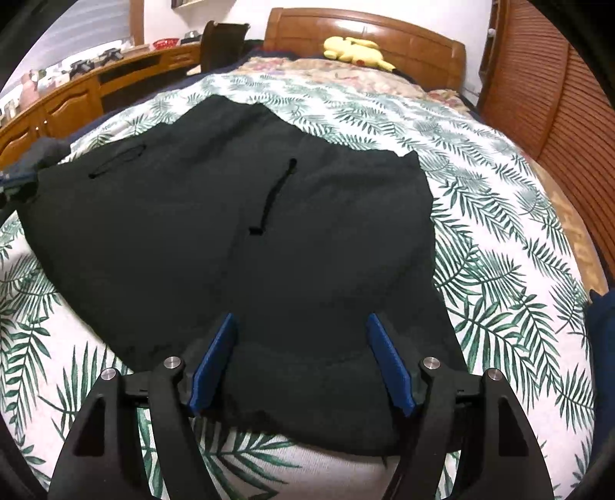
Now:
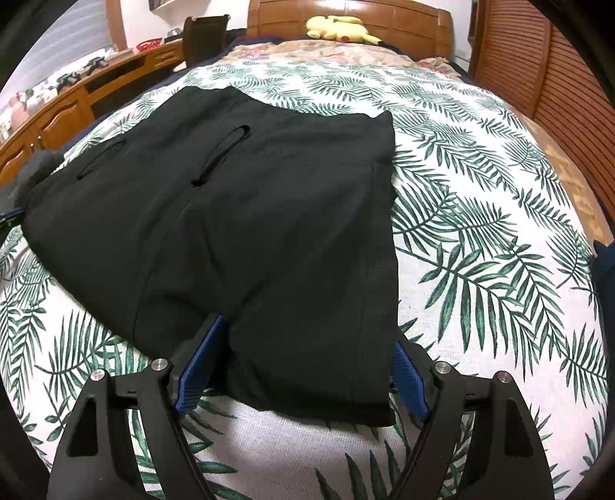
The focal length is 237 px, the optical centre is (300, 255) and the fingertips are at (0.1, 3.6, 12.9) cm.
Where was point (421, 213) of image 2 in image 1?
[452, 266]
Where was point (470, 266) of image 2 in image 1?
[490, 317]
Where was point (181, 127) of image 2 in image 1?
[213, 143]
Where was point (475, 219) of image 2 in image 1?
[493, 272]
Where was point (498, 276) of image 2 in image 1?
[511, 326]
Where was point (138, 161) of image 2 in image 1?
[166, 175]
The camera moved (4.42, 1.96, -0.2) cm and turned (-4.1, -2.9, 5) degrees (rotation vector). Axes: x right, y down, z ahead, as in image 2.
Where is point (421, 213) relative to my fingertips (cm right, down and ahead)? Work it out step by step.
Match in image 1: (452, 266)
Lens distortion: too large to triangulate
Estimated depth ≈ 17.5 cm
Right of the camera ≈ 10.0 cm
Down from the camera ≈ -3.4 cm
From the fingertips = (right, down, depth) - fingertips = (10.0, -3.4, 17.5) - (0.1, 3.6, 12.9) = (9.9, -7.0, 4.6) cm
Between the fingers? no
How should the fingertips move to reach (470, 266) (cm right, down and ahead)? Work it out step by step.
Match in image 1: (490, 317)
Lens distortion: too large to triangulate
Estimated depth ≈ 14.3 cm
Right of the camera ≈ 12.7 cm
Down from the camera ≈ 0.8 cm
From the fingertips = (right, down, depth) - fingertips = (12.7, 0.8, 14.3) - (0.1, 3.6, 12.9) = (12.6, -2.8, 1.4) cm
Between the fingers? no
